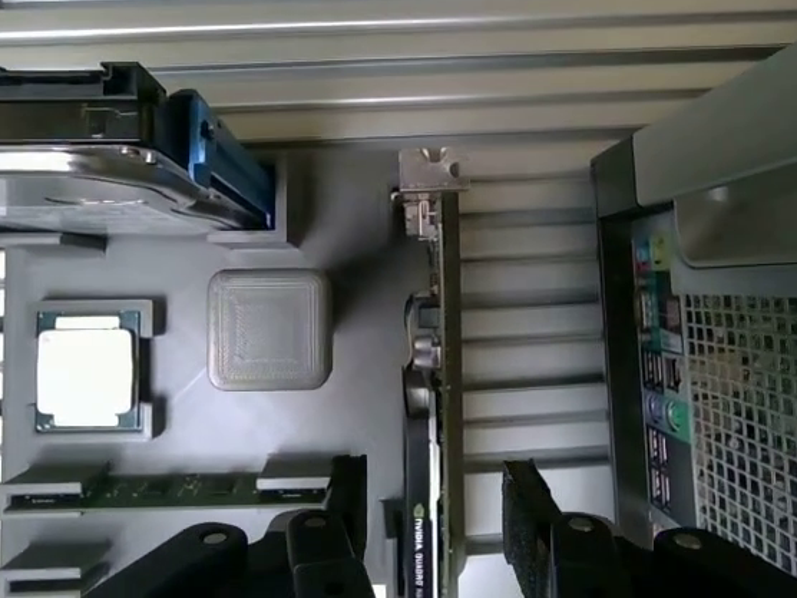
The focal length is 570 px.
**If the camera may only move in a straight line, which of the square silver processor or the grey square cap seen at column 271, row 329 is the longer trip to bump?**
the square silver processor

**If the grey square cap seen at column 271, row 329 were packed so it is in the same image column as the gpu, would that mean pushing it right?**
yes

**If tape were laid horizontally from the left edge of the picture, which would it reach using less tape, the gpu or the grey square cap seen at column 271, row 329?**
the grey square cap

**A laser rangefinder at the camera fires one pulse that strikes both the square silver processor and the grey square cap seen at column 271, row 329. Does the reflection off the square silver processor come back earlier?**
no

